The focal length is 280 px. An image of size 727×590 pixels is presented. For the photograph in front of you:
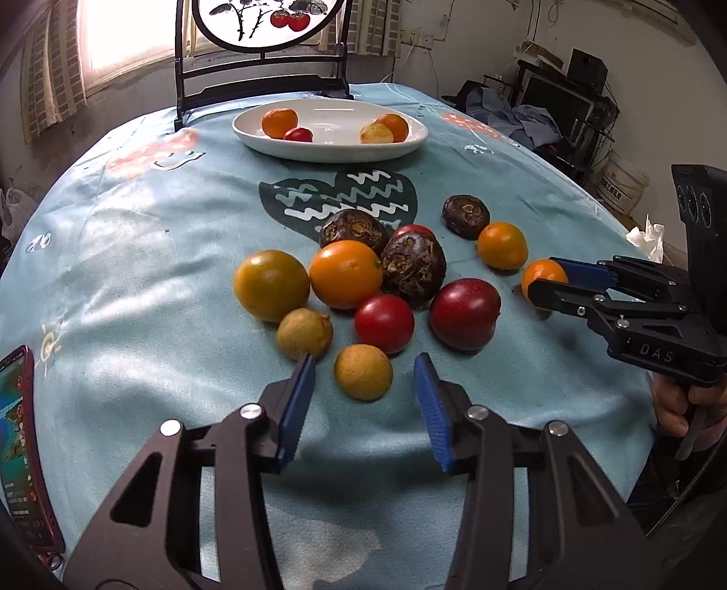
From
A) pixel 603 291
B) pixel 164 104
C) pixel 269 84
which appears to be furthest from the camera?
pixel 164 104

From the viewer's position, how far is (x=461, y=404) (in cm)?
8.2

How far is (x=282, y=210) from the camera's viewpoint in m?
0.214

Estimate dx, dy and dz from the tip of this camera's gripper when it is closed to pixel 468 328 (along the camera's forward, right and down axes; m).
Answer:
(0.001, 0.052, -0.015)

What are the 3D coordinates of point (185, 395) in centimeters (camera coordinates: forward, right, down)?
(10.9, -8.7, 5.3)

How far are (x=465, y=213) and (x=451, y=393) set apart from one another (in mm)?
170

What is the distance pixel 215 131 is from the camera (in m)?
0.328

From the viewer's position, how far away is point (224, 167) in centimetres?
25.7

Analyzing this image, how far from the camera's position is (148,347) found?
12.4 centimetres

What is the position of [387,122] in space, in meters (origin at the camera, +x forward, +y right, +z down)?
(0.297, 0.030, -0.202)

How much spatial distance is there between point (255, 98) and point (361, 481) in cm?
68.8

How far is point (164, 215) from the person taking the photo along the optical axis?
197mm

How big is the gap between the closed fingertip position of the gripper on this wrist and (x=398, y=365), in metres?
0.022

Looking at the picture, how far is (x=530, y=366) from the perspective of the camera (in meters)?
0.145

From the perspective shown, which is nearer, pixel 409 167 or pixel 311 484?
pixel 311 484

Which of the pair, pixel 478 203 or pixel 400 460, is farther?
pixel 478 203

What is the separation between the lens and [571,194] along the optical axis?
1.144ft

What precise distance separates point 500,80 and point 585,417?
1.671 meters

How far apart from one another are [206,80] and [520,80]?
1.628 metres

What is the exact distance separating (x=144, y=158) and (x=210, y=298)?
11.96 inches

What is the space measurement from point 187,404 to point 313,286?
0.090 m

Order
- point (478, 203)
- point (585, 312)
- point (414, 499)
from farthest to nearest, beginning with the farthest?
point (478, 203), point (585, 312), point (414, 499)

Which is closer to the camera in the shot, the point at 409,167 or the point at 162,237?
the point at 162,237

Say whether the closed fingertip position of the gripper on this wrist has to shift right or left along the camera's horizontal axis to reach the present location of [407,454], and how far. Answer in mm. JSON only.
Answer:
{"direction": "right", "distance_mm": 19}

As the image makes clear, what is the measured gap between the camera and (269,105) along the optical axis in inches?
13.71

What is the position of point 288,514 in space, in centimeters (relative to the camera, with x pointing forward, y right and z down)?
(8.5, -3.1, 9.5)

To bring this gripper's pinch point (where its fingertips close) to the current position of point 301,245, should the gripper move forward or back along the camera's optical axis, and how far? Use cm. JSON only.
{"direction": "forward", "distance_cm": 6.4}
